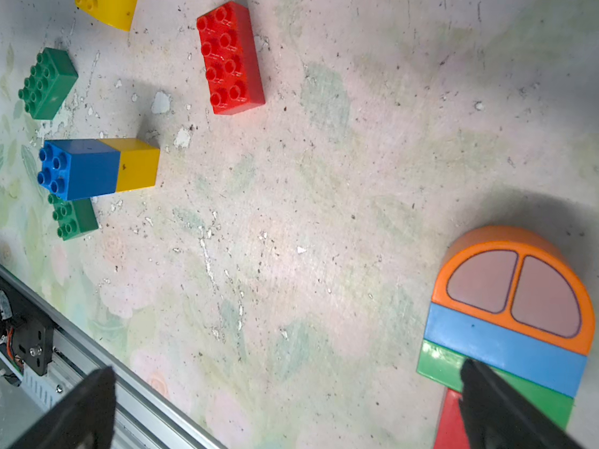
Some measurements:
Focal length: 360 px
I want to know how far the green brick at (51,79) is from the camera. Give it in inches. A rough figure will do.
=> 14 inches
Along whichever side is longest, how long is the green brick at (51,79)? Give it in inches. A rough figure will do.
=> 3 inches
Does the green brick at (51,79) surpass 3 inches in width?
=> no
